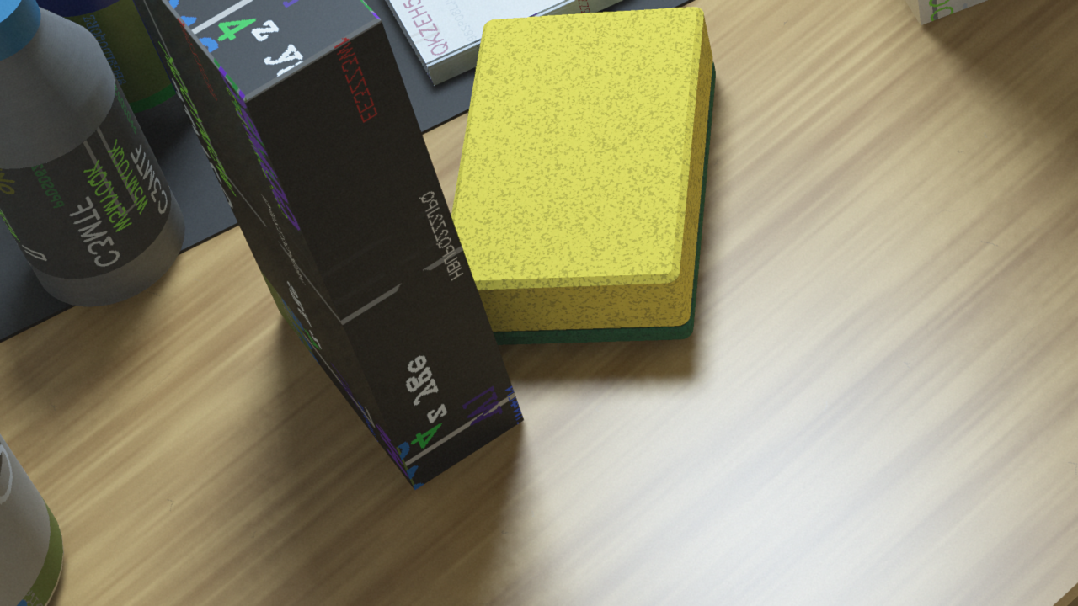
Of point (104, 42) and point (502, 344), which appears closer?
point (502, 344)

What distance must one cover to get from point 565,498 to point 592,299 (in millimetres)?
60

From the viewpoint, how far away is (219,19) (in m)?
0.598

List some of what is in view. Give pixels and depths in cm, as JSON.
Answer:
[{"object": "box", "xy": [343, 214], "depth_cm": 62.3}]

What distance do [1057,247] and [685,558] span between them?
151 millimetres

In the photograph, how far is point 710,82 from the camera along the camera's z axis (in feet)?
2.550

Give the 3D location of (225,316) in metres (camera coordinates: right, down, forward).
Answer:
(-0.101, 0.004, 0.771)

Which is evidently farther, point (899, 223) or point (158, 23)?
point (899, 223)

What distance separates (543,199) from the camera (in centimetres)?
73.1

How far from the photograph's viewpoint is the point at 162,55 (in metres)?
0.666

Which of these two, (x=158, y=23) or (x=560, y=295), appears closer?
(x=158, y=23)

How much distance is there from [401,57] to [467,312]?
17.6 cm

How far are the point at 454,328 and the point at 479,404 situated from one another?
0.037 m

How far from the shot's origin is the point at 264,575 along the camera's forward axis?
70.7 cm

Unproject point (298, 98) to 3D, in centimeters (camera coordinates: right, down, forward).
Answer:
(-5.9, -5.0, 58.9)

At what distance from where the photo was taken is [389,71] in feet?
1.967

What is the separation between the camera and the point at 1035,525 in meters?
0.665

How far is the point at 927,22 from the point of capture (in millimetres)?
787
